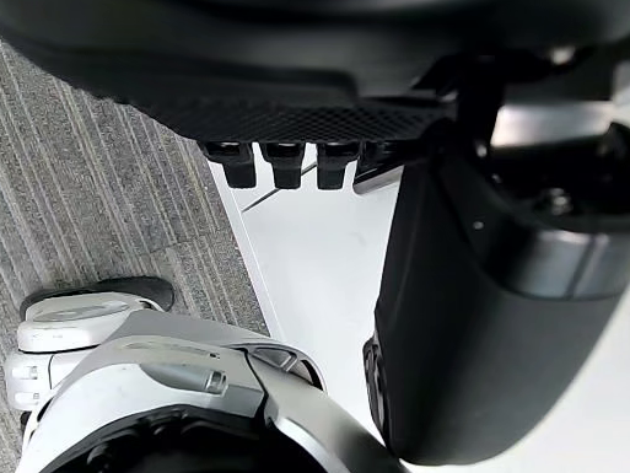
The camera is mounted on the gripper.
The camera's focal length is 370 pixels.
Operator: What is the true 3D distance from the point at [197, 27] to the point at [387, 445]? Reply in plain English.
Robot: 3 in or so.
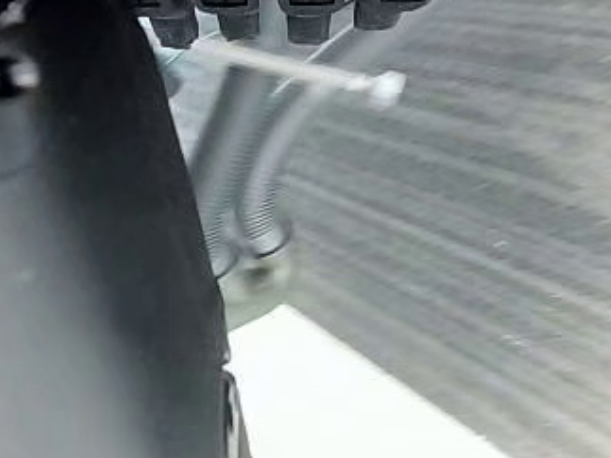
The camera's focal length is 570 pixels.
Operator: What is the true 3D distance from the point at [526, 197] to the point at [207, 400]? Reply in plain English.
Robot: 28 in or so.
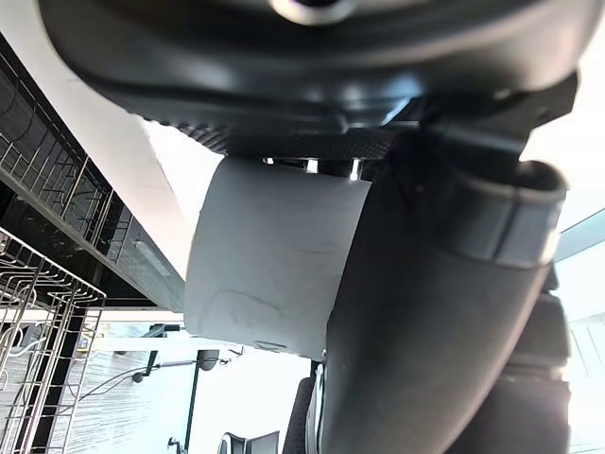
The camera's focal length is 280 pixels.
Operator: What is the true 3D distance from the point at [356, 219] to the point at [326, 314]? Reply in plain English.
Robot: 1 in or so.
